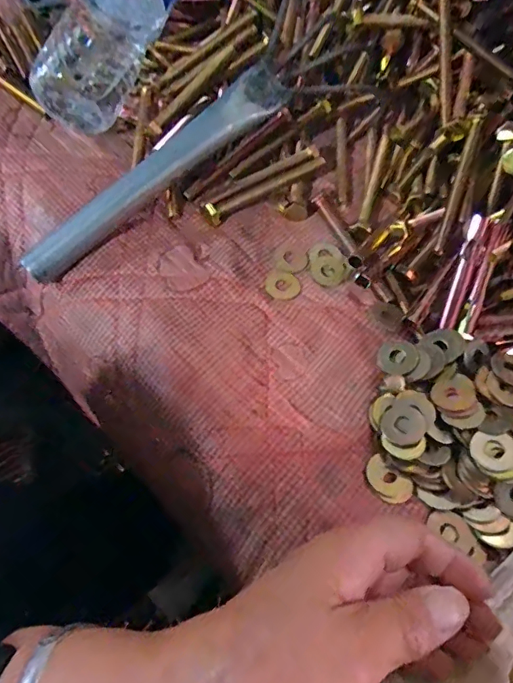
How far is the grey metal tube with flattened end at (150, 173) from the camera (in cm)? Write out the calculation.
Edge pixels: (35, 277), (278, 78)
Real size ≈ 22.0 cm
Size in pixels = √((278 − 35)² + (277 − 78)²) = 314 px
Focal length ≈ 470 px
Distance from the camera = focal length × real size ÷ size in pixels = 470 × 22.0 ÷ 314 = 32.9 cm
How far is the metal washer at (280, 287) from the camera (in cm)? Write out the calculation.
Edge pixels: (264, 285), (300, 285)
Real size ≈ 2.6 cm
Size in pixels = 300 − 264 = 36 px
Distance from the camera = focal length × real size ÷ size in pixels = 470 × 2.6 ÷ 36 = 33.9 cm
